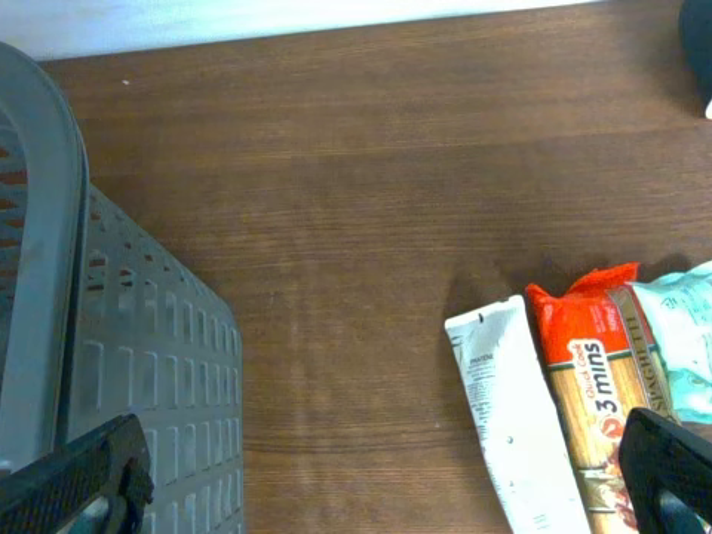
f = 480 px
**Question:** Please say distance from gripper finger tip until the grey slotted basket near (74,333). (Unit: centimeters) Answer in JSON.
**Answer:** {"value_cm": 11.1}

